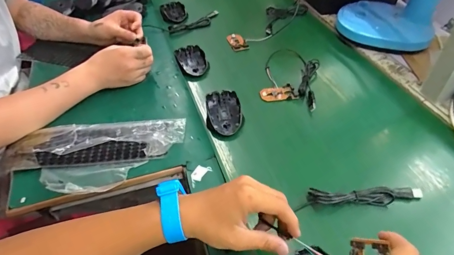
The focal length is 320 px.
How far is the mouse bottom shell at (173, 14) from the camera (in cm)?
88.6
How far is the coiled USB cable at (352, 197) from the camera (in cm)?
44.5
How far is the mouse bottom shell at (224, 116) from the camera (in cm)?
58.3
